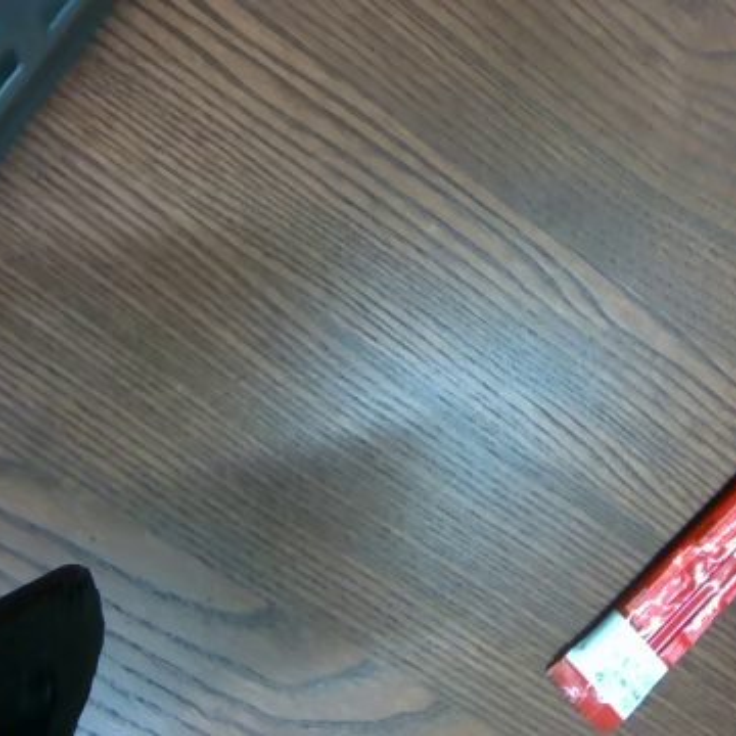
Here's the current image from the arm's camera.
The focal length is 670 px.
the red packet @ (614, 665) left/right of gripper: right
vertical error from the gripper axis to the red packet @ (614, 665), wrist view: 5.0 inches down
